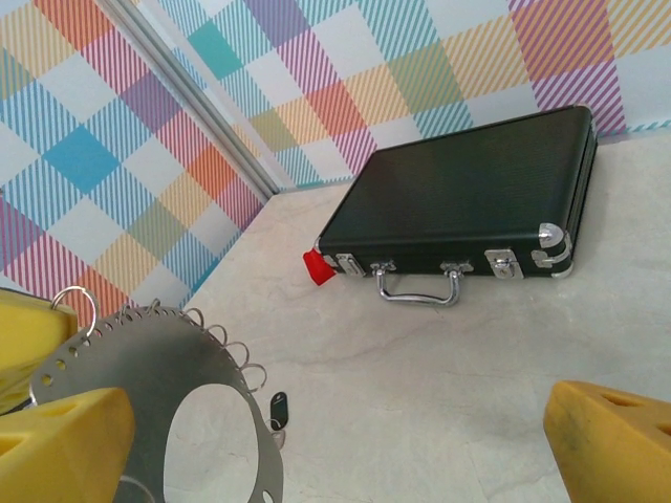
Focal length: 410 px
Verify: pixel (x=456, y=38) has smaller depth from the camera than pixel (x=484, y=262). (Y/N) N.
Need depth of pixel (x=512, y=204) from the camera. It's roughly 39.0 centimeters from the lens.
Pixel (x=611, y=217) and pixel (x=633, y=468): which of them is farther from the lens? Pixel (x=611, y=217), I'd say.
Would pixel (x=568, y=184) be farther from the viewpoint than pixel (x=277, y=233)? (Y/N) N.
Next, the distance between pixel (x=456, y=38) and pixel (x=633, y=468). It's about 54.7 centimeters.
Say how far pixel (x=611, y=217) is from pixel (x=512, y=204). About 10.4 centimeters.
